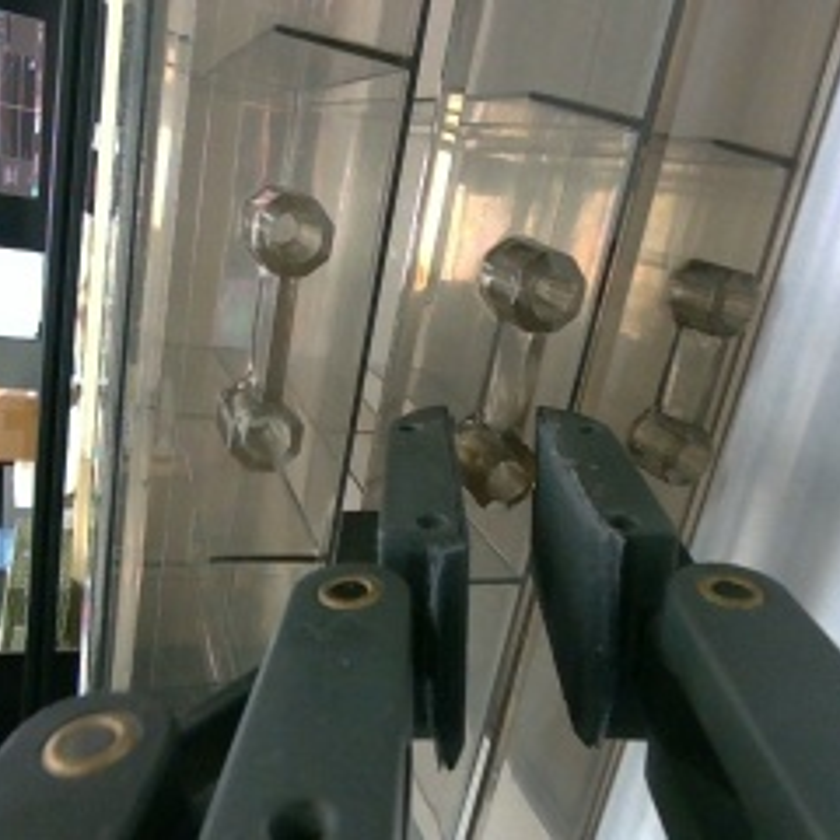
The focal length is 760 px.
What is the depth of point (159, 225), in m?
0.08
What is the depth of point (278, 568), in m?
0.10
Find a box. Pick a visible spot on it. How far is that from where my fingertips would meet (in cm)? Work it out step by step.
Where the fingertips would meet: at (495, 471), depth ≈ 11.4 cm
Box: at (5, 404), depth ≈ 186.0 cm
Ahead = object depth - fingertip depth = 186.0 - 11.4 = 174.6 cm
Right of the fingertips ≈ -105.6 cm
Down from the fingertips ≈ -4.8 cm
Distance = sqrt(ahead^2 + right^2 + down^2) = sqrt(174.6^2 + (-105.6)^2 + (-4.8)^2) = 204.1 cm
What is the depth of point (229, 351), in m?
0.09
